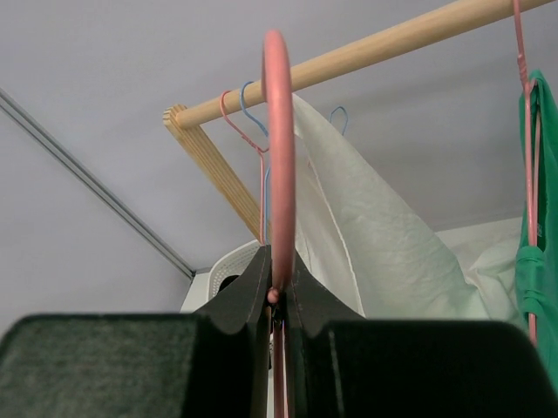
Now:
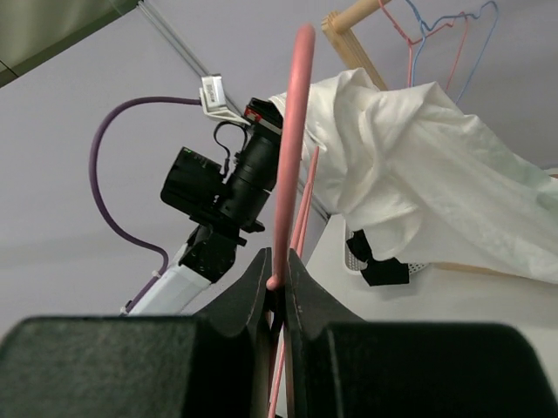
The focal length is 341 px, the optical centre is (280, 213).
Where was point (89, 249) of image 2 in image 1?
out of view
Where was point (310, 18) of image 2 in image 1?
[159, 86]
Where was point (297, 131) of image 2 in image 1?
moved
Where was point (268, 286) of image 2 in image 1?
on the gripper
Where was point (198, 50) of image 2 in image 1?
[19, 97]
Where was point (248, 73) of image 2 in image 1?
[88, 130]
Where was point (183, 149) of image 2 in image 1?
moved
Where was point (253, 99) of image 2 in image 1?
moved
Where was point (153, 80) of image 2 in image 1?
out of view
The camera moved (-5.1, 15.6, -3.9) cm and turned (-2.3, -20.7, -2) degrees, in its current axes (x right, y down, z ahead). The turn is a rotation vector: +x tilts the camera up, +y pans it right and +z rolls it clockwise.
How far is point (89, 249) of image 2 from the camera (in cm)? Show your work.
Same point in image 1: out of view, so can't triangulate
Estimated depth ~ 82.2 cm
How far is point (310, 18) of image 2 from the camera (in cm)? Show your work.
Same point in image 1: (159, 86)
Lens distortion: small
Without the rotation = (159, 86) rotated by (2.3, 20.7, 2) degrees = (291, 76)
Disparity in y = 76 - 18 = 58 px
Pixels from centre = 76 - 213 = -137 px
Depth = (focal length * move down - pixels from centre * move ahead) / disparity = (341 * 15.6 - (-137) * (-3.9)) / 58 = (5319.6 - 534.3) / 58 = 4785.3 / 58 = 82.5 cm
